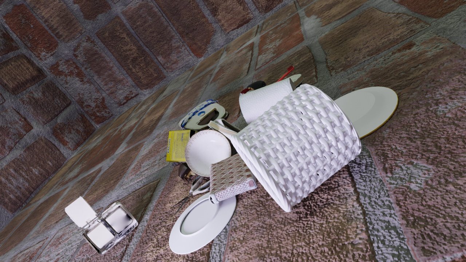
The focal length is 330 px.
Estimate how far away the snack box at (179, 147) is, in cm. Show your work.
Endpoints: (181, 129), (181, 162)
Physical size ≈ 12.1 cm
Size in the image = 162 − 129 = 33 px
Depth = focal length × physical size / size in the image = 330 × 12.1 / 33 = 121.0 cm
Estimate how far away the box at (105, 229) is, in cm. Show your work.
Endpoints: (79, 196), (118, 242)
Physical size ≈ 18.9 cm
Size in the image = √((118 − 79)² + (242 − 196)²) = 60 px
Depth = focal length × physical size / size in the image = 330 × 18.9 / 60 = 103.9 cm
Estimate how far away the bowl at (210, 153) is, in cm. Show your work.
Endpoints: (189, 168), (223, 135)
Physical size ≈ 14.7 cm
Size in the image = √((223 − 189)² + (168 − 135)²) = 47 px
Depth = focal length × physical size / size in the image = 330 × 14.7 / 47 = 103.2 cm
